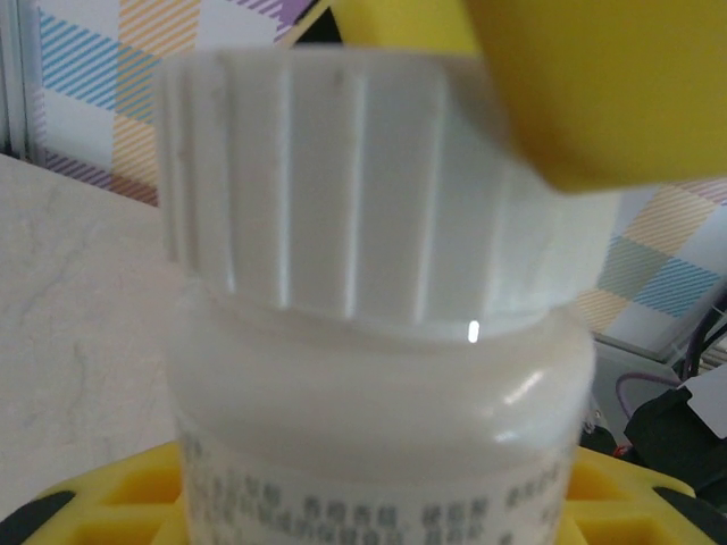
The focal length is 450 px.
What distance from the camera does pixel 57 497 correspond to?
0.06m

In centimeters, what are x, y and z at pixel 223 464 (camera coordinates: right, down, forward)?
(-1.5, 2.2, 5.1)

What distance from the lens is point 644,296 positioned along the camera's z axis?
671mm

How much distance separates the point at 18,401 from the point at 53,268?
0.15 meters

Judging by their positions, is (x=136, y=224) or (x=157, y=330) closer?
(x=157, y=330)

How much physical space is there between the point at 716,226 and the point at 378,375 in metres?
0.74

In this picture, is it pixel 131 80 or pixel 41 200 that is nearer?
pixel 41 200

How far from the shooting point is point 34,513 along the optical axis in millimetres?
58

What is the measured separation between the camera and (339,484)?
4.8cm

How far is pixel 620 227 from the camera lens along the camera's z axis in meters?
0.61

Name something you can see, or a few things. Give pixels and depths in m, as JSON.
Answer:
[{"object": "small white bottle", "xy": [374, 385], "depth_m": 0.048}]

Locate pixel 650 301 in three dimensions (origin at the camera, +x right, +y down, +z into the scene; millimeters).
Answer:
(448, 42, 675)

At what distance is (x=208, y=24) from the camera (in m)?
0.51

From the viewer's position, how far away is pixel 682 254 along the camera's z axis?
24.68 inches

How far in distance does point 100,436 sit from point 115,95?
436mm

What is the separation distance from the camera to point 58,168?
62.0 cm

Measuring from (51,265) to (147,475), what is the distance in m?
0.46

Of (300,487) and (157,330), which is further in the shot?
(157,330)
